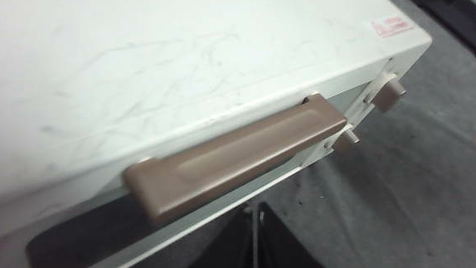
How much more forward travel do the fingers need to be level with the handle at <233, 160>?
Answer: 0.055 m
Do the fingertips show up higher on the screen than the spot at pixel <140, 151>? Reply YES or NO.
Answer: NO
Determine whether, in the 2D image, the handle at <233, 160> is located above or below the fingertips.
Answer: above
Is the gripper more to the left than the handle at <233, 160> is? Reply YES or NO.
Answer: NO
